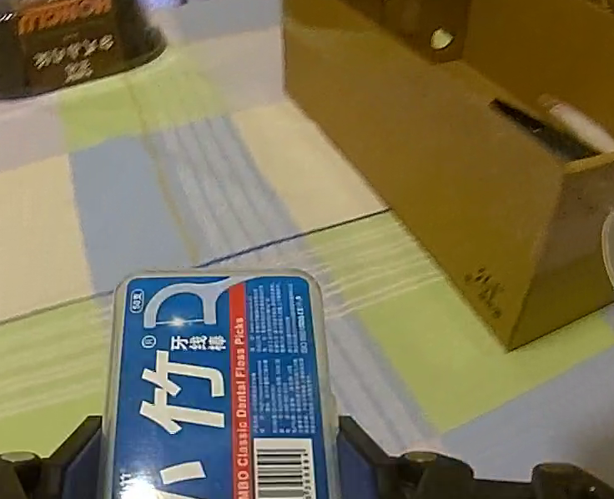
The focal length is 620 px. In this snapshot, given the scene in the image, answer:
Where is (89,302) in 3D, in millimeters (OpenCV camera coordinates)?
(-135, 33, 371)

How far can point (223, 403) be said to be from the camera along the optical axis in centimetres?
13.4

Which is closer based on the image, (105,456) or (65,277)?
(105,456)

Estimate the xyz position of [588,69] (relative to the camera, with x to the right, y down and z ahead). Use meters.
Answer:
(0.240, -0.151, 0.473)

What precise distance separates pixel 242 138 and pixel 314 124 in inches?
2.52

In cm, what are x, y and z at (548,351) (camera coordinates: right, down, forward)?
(14.5, 5.9, 34.9)

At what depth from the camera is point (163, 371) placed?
0.137 metres

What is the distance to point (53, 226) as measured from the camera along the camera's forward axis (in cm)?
42.3

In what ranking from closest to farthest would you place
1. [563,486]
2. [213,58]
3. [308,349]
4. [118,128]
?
[563,486]
[308,349]
[118,128]
[213,58]

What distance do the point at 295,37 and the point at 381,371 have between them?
0.296m

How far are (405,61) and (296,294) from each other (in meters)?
0.244

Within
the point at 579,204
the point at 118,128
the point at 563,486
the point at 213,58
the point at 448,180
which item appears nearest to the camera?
the point at 563,486

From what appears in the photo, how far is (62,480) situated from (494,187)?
0.273 m

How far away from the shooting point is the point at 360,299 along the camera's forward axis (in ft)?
1.247

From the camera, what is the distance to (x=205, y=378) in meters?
0.137

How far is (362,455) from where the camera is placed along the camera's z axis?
0.384ft

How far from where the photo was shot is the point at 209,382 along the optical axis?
0.137 metres

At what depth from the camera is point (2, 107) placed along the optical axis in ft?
1.804

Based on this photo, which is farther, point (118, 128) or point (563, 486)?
point (118, 128)

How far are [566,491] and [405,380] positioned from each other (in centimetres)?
25.2

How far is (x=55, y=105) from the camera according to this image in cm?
55.1

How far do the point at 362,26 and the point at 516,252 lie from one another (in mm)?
180

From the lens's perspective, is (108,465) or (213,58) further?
(213,58)
